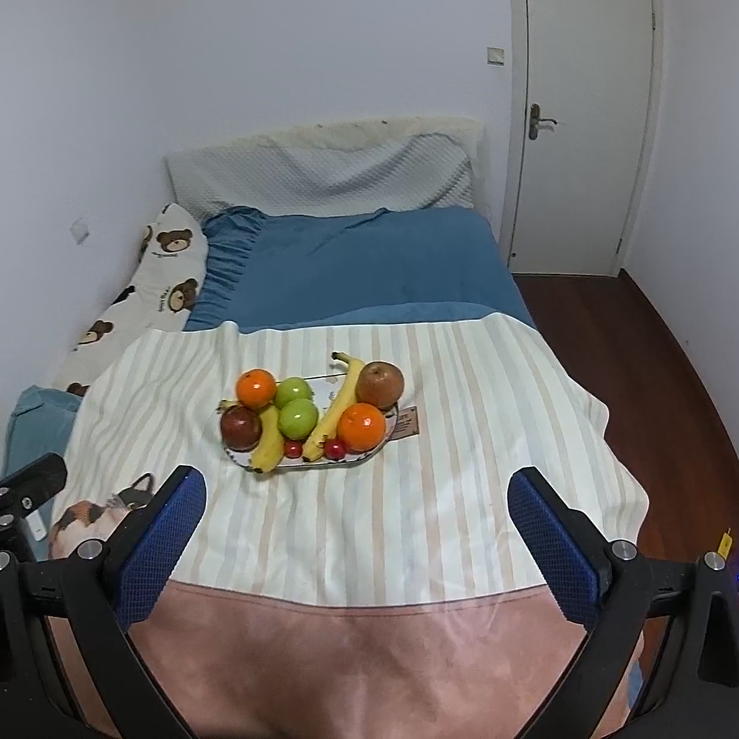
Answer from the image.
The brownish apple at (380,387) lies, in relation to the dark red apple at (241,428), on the right side of it in the image.
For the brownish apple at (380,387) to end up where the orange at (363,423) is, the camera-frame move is 22mm left, 45mm down and 8mm back.
